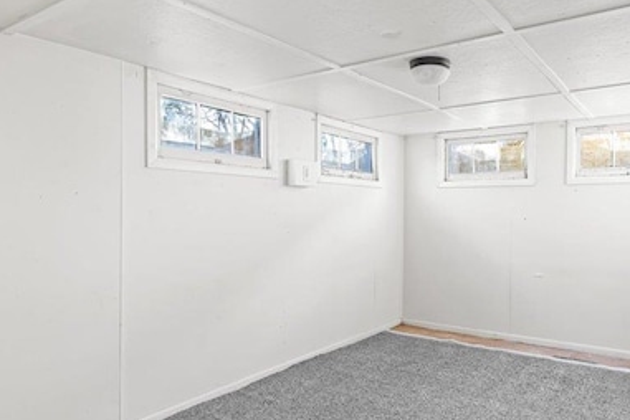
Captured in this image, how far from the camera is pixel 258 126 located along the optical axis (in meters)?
3.79

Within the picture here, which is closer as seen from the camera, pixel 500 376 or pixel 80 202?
pixel 80 202

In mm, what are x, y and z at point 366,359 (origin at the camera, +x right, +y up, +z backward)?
(457, -1292, -3927)

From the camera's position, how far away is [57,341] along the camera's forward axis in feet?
8.60

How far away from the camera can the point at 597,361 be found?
356 centimetres

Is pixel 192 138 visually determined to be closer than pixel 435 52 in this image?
No

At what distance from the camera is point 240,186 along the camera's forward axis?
3542mm

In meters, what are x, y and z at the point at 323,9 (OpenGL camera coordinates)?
(0.06, 0.84, -2.07)

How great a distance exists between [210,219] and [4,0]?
157 cm

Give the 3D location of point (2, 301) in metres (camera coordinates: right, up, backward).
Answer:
(-1.43, -0.44, -2.46)

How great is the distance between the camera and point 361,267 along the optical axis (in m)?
4.64

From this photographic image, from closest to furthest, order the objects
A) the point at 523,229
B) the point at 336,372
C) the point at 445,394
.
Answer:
the point at 445,394 → the point at 336,372 → the point at 523,229

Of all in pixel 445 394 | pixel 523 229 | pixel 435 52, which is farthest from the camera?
pixel 523 229

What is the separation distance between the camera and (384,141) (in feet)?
16.2

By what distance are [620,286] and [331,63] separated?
10.2ft

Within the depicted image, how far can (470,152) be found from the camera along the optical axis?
4.77 meters

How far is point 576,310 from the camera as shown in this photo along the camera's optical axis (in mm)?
3929

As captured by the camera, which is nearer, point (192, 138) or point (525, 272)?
point (192, 138)

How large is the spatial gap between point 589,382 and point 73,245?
345 centimetres

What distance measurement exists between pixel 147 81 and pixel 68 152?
641 mm

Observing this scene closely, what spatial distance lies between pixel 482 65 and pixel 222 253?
2.11 m

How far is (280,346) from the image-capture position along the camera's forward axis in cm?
379

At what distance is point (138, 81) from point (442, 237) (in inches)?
126
